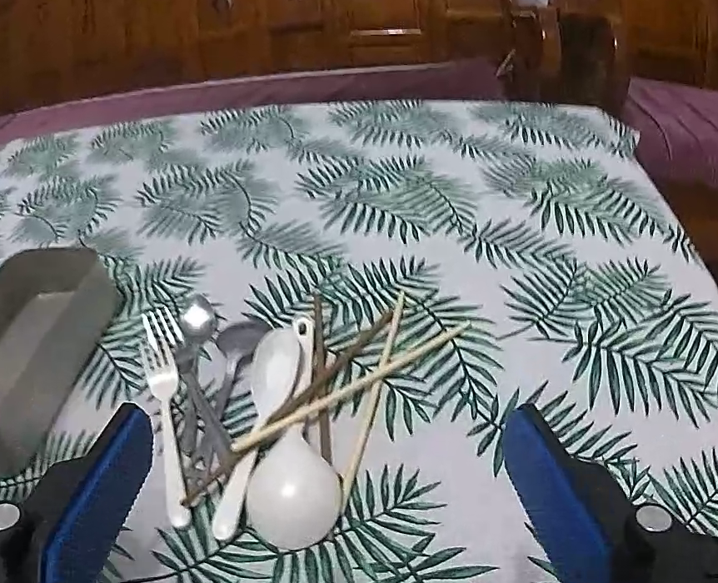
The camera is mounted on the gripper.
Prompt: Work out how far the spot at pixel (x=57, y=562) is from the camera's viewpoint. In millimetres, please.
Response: roughly 64 mm

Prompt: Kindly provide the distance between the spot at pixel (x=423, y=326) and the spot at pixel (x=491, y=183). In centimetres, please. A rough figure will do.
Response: roughly 23 cm

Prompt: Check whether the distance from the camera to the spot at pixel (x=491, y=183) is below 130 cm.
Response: yes

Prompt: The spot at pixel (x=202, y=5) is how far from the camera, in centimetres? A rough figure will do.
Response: roughly 129 cm

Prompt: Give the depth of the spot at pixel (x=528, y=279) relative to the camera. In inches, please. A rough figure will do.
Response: roughly 16 in

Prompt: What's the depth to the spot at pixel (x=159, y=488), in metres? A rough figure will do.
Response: roughly 0.29 m

